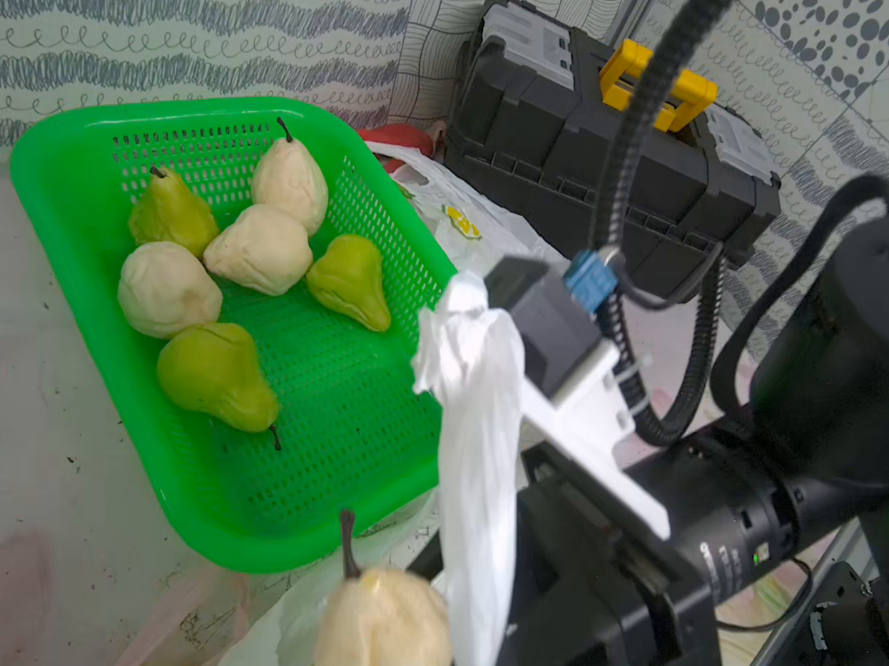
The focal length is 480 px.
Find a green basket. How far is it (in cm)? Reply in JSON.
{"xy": [253, 503], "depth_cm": 37.0}
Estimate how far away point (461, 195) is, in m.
0.554
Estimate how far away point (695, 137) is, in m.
0.563
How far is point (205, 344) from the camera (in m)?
0.347
